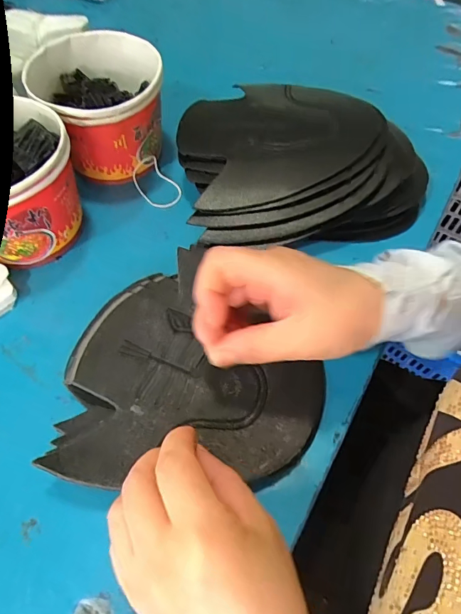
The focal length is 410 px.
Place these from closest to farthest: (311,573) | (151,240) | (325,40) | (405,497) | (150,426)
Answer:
1. (405,497)
2. (150,426)
3. (311,573)
4. (151,240)
5. (325,40)

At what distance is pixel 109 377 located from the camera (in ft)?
0.96

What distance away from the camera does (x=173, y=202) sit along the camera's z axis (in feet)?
1.32

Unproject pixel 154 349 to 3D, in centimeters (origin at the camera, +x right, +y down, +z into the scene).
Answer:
(-5.6, 3.1, 30.5)

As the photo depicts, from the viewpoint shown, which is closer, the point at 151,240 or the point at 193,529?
the point at 193,529

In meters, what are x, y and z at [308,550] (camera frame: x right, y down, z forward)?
(0.063, 0.197, 0.335)

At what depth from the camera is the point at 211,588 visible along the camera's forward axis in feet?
0.57

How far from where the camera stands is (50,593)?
0.24 metres

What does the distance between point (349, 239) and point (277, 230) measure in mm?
80

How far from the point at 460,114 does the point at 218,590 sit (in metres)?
0.54

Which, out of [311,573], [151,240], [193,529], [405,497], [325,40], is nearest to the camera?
[193,529]

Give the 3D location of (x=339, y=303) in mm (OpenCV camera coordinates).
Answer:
(62, -2, 234)

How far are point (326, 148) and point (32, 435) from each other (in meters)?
0.33

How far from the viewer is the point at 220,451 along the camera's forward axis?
10.51 inches

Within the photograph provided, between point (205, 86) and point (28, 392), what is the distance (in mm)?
415

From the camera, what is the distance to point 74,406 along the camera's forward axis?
0.973 feet

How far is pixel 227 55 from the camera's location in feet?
1.85

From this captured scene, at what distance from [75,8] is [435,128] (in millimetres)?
539

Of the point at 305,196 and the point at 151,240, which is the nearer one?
the point at 305,196

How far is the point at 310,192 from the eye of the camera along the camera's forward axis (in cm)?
34.8

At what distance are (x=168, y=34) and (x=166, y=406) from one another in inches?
20.22

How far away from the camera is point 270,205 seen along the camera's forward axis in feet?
1.15

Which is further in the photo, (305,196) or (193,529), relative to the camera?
(305,196)
